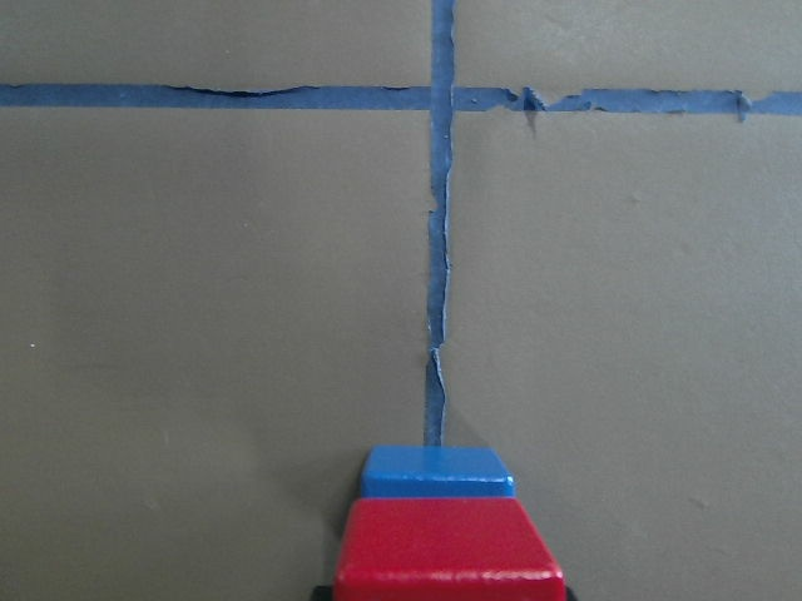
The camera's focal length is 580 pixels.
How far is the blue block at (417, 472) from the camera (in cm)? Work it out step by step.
Physical span ≈ 4.9 cm
Edges: (362, 472), (508, 472)
Span in the image = 508 - 362 = 146 px
Depth = focal length * physical span / span in the image = 580 * 4.9 / 146 = 19.5 cm
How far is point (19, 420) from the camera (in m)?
0.240
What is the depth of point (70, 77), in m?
0.246
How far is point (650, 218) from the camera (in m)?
0.241
